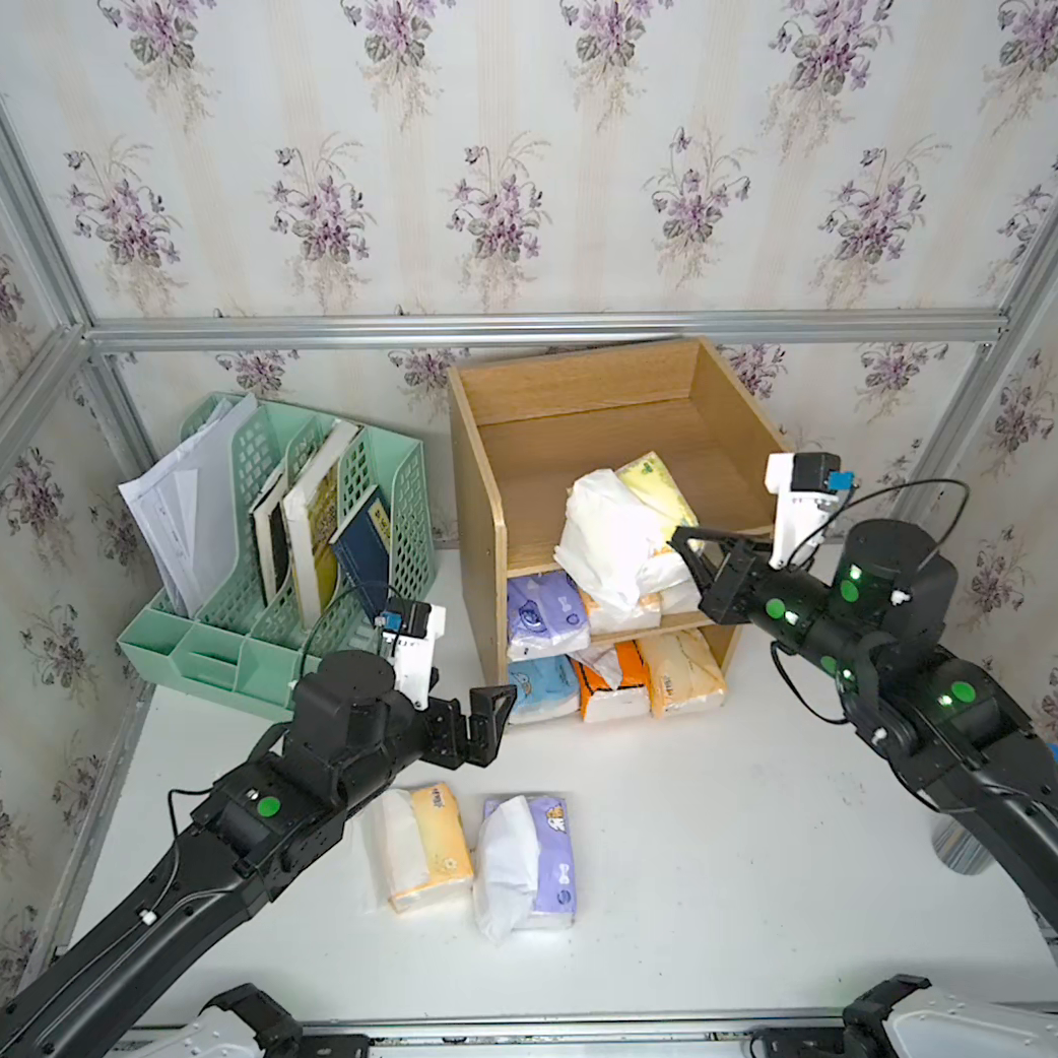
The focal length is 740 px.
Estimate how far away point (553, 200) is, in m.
0.876
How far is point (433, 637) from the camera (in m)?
0.632
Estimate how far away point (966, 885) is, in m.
0.877
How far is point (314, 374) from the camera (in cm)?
103.9
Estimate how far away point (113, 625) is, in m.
1.015
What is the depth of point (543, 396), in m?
0.905
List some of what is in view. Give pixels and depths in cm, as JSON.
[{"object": "white cover book", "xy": [270, 515], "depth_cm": 97.4}, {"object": "white paper stack", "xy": [187, 507], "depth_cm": 93.1}, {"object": "dark blue book", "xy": [364, 544], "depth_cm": 103.0}, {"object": "yellow cover book", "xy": [312, 506], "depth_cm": 91.8}]
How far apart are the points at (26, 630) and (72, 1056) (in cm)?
62.6
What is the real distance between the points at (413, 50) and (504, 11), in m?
0.098
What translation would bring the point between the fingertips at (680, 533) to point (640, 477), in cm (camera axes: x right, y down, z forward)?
-3.1, -5.6, 3.2
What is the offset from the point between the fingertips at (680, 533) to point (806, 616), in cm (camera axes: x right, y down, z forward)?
7.3, 7.4, -10.1
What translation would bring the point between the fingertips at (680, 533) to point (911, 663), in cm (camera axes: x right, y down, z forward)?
12.2, 10.6, -15.8
